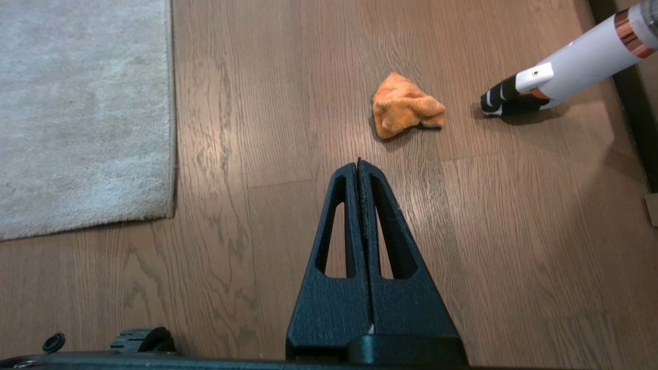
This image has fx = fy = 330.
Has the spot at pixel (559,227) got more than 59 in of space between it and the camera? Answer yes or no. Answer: No
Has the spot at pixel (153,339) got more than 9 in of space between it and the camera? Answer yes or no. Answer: Yes
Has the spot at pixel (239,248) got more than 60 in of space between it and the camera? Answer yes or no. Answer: No
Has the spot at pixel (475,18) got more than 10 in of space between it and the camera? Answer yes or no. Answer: Yes
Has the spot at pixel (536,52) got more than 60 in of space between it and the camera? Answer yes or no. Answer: No
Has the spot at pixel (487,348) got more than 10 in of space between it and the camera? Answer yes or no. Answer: Yes
